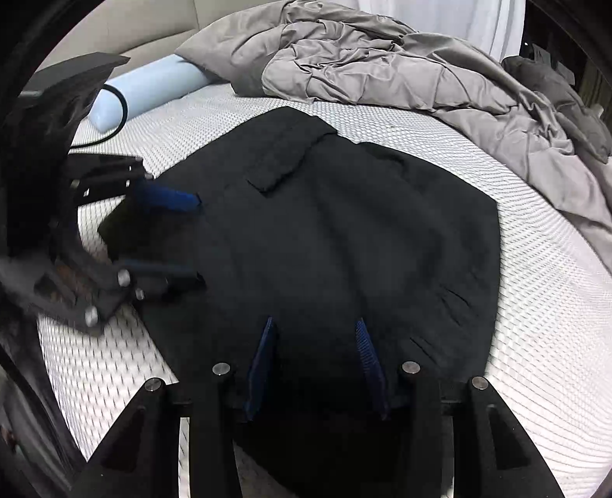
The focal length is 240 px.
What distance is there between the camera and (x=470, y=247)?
0.579 feet

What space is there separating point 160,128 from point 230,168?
349 millimetres

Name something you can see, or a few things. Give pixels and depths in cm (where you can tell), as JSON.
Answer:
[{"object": "bed", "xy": [395, 127], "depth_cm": 35.7}, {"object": "black cable", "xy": [125, 109]}, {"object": "pale blue bolster", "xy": [149, 91], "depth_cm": 48.0}]

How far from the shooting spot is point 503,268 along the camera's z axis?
0.178 metres

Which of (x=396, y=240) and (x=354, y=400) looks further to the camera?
(x=396, y=240)

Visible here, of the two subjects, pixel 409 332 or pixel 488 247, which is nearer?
pixel 409 332

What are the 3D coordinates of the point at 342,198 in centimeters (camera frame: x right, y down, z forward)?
(2.9, -4.2, 19.6)

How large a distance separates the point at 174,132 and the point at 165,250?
34.5 cm

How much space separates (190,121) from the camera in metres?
0.411

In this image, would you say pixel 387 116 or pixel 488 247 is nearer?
pixel 488 247

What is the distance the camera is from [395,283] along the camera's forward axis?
0.499 ft

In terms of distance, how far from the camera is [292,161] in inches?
8.63

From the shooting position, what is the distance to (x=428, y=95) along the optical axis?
390mm

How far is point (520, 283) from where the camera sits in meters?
0.166

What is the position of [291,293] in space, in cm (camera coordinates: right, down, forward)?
(-0.9, 2.8, 15.1)

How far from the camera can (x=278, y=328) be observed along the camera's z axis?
0.140 meters

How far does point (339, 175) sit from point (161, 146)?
13.53 inches

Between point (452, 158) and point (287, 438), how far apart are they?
1.308ft
